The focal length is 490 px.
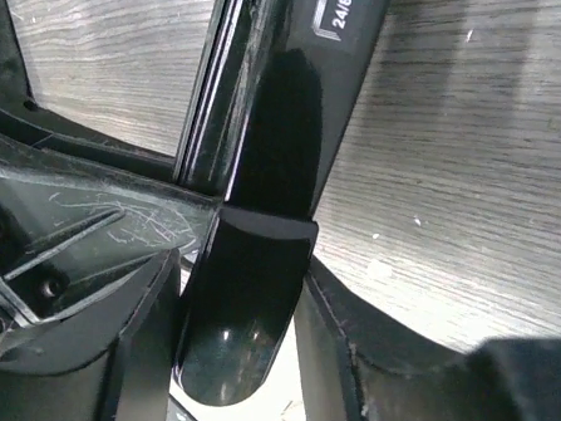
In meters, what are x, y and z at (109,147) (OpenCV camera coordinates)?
(-0.060, -0.022, 0.168)

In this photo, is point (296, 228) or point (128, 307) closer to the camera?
point (128, 307)

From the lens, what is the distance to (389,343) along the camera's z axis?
0.081 m

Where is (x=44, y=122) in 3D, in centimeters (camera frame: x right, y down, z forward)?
(-8.4, -3.1, 16.9)

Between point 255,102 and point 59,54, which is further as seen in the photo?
point 59,54

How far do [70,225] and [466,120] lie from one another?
13.0cm

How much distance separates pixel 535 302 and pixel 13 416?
5.23 inches

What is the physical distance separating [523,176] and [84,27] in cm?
25.4

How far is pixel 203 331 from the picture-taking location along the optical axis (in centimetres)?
12.4

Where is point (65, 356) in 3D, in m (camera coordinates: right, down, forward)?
(-0.031, 0.021, 0.070)

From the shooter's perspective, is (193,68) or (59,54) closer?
(193,68)

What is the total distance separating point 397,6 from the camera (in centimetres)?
13.6

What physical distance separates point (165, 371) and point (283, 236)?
4.1 centimetres

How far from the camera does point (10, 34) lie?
37.3 cm

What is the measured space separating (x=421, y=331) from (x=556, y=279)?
0.052 meters

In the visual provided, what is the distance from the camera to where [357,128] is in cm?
16.0

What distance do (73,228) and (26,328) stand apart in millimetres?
43

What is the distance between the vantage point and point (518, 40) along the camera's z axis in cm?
11.7

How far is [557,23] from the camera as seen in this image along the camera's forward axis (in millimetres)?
110

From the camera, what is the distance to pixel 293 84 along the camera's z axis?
0.110 metres

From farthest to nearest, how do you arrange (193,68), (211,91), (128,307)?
(193,68) > (211,91) > (128,307)

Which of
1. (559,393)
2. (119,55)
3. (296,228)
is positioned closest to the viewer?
(559,393)

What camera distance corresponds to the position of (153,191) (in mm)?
157
